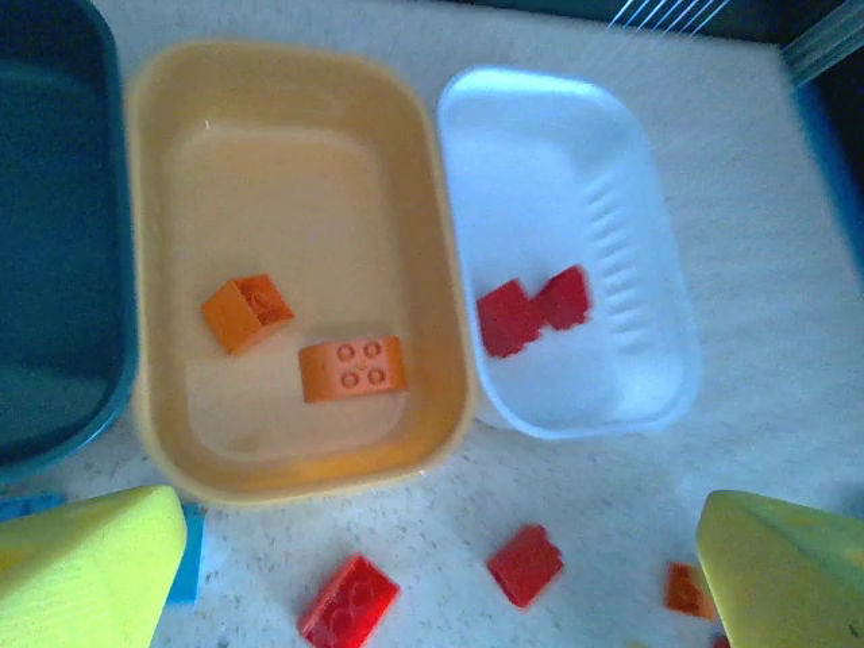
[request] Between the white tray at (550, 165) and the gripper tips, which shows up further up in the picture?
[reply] the white tray at (550, 165)
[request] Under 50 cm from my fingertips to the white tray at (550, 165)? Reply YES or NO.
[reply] YES
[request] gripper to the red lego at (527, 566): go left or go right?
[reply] right
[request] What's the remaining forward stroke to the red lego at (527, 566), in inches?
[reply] 6.0 in
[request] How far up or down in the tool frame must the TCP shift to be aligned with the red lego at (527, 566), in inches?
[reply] 8.1 in down
